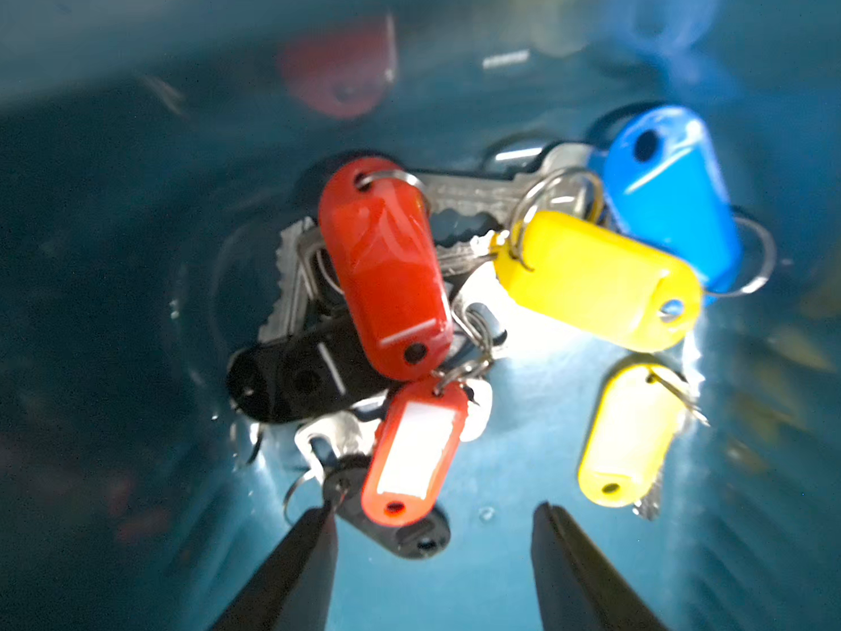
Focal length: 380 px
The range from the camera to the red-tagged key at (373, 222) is 3.1 inches.
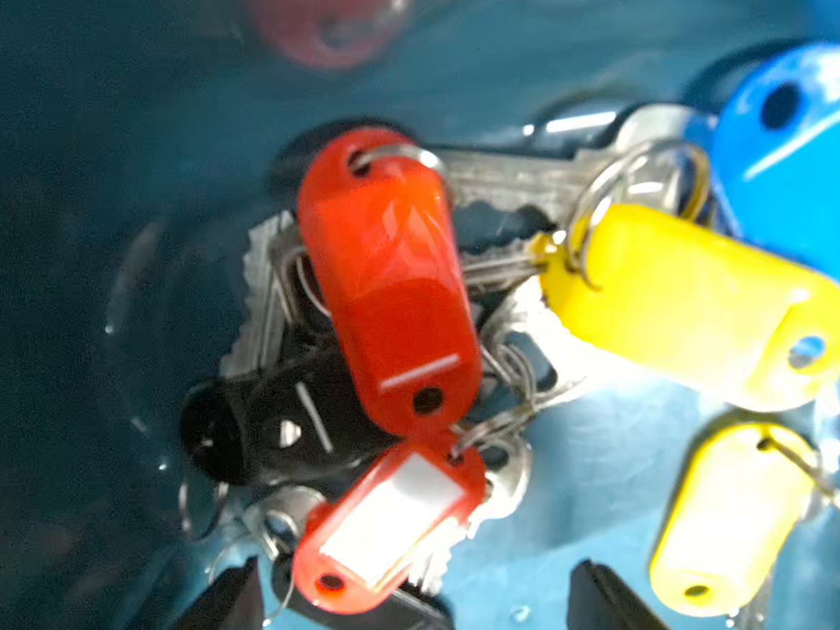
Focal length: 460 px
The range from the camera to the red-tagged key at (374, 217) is 2.6 inches.
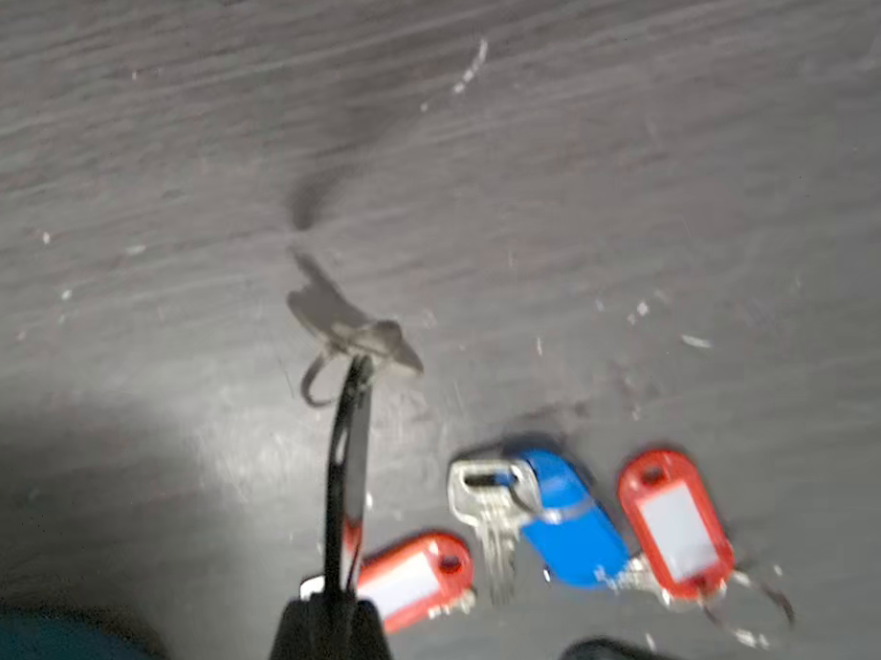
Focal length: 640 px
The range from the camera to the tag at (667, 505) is 7.0 inches.
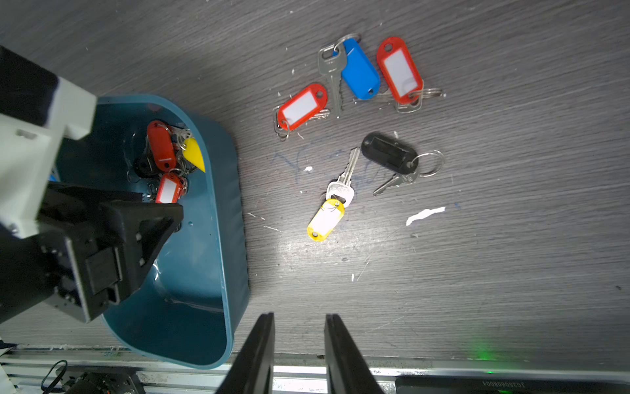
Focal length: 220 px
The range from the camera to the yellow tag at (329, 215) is 8.5 inches.
